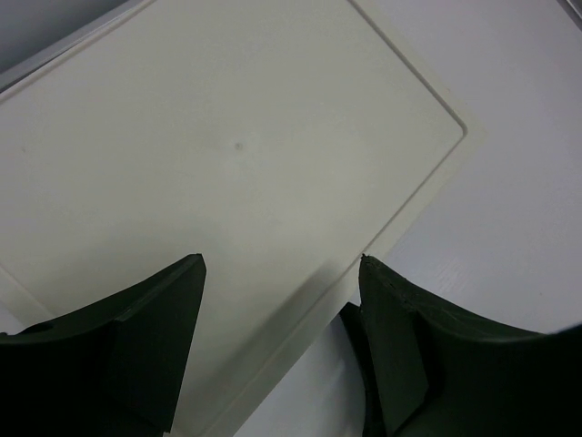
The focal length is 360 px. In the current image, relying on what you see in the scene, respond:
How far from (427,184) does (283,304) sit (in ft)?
0.33

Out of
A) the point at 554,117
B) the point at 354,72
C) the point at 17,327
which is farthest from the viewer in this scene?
the point at 554,117

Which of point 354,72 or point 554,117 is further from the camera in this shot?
point 554,117

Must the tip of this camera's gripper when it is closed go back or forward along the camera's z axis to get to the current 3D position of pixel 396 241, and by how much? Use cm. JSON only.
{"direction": "forward", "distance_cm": 3.2}

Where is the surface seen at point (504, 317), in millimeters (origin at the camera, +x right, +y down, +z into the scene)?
(224, 105, 377)

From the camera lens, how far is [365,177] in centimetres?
18.1

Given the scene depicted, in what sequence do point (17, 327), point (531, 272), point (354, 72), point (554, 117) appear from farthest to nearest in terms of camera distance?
point (554, 117) → point (531, 272) → point (354, 72) → point (17, 327)

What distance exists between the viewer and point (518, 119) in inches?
16.53

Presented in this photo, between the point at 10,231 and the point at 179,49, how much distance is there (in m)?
0.11

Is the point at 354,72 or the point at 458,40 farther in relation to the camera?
the point at 458,40

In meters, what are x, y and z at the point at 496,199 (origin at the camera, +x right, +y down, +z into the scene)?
(0.227, -0.021, 0.395)

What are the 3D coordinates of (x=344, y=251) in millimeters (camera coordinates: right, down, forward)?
(24, 16, 173)

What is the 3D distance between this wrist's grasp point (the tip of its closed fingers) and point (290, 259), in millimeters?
18

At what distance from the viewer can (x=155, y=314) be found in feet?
0.33

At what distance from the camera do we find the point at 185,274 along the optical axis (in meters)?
0.13

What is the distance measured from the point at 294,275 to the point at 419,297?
78 mm

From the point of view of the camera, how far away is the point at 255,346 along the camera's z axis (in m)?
0.16

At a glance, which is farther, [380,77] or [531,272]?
[531,272]

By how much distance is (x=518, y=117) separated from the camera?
1.379 feet

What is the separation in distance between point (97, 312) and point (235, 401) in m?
0.09

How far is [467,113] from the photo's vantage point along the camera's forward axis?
202mm

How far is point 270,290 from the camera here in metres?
0.16

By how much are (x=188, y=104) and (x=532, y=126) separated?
1.404 ft

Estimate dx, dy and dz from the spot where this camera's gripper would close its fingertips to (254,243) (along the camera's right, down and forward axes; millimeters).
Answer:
(-12, -7, 14)

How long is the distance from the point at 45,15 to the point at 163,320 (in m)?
0.33

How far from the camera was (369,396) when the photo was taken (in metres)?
0.32

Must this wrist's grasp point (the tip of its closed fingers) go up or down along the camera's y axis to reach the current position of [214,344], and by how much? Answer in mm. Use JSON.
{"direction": "down", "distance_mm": 36}
